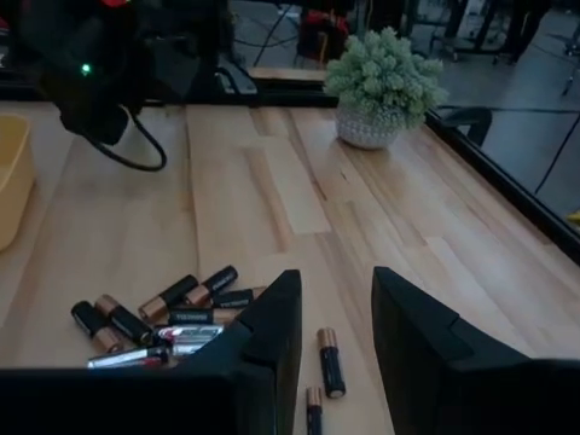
Prompt: After rotating the image 180 degrees, does the Duracell battery located at (x=90, y=319) appear to the left of the copper-topped battery located at (x=227, y=276)?
Response: no

Prompt: Moving the copper-topped battery located at (x=227, y=276) only sideways to close the gap with the black-and-copper battery located at (x=125, y=320), does it go left or right?
Response: left

Prompt: Which image direction, right or left, takes a centred tool toward the Duracell battery located at (x=90, y=319)?
Response: left

